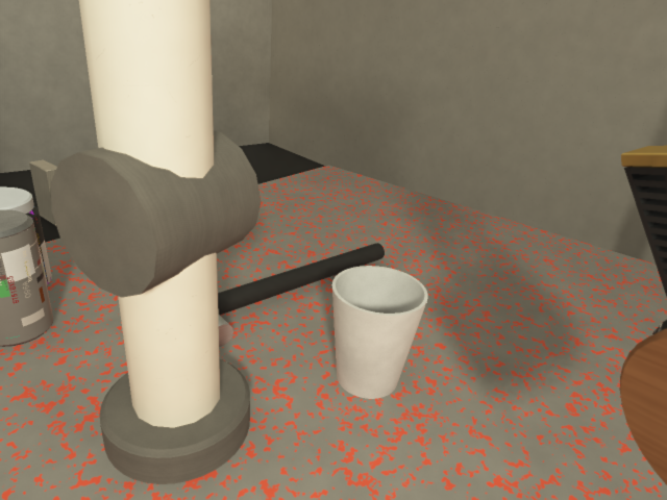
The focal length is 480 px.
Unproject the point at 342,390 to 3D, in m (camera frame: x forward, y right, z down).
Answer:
(0.458, 0.008, 0.134)

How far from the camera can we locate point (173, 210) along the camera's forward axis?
10.55 inches

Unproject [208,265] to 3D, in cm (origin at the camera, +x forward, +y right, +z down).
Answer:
(32.2, -8.4, 1.0)

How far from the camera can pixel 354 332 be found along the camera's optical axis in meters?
0.413

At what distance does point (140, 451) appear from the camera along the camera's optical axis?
0.338 meters

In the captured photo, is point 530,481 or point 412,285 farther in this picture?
point 412,285

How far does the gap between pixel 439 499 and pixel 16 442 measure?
1.083ft

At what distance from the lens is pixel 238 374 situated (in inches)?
16.31

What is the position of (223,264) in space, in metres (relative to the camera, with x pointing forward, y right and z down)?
(0.662, -0.152, 0.019)

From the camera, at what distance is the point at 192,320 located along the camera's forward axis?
12.79 inches

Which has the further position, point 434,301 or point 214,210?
point 434,301

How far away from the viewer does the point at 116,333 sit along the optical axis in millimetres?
506

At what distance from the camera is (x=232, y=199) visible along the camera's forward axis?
31.0cm

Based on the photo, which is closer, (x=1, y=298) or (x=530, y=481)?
(x=530, y=481)

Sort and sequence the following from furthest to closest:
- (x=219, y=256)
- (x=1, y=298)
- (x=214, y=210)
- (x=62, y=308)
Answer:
(x=219, y=256), (x=62, y=308), (x=1, y=298), (x=214, y=210)

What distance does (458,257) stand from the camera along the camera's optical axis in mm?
743

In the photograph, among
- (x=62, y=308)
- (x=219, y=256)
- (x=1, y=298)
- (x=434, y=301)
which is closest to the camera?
(x=1, y=298)

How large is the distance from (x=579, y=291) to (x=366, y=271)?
1.249ft

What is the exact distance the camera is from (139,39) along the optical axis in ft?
0.790

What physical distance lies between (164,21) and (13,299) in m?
0.344

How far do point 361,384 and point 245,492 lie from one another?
13.8 centimetres

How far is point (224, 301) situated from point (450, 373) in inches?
10.13

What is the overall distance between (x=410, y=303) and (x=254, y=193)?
0.665ft
